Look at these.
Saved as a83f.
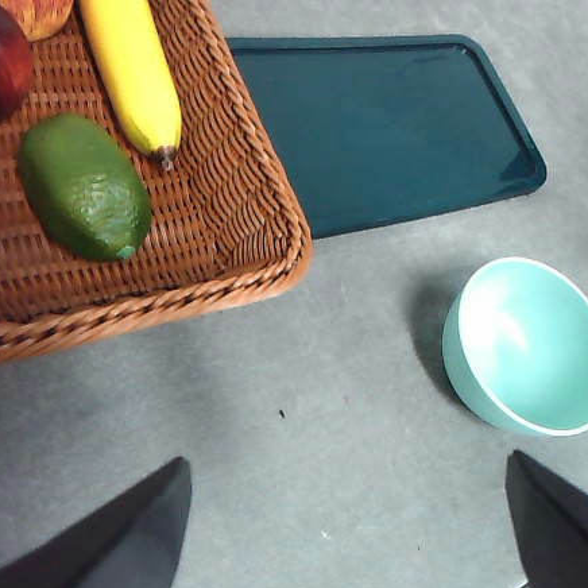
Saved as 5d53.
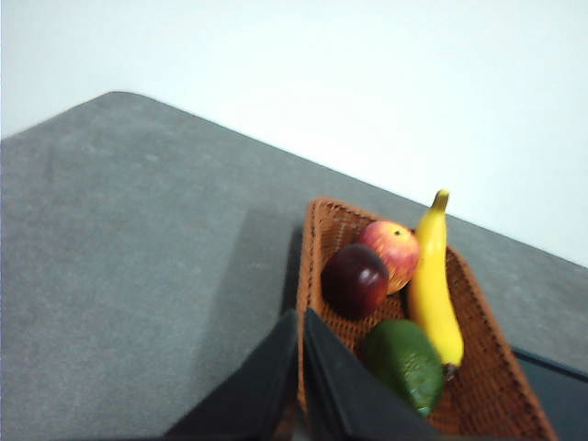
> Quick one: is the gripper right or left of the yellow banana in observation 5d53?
left
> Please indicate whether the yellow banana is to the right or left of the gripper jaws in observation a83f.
left
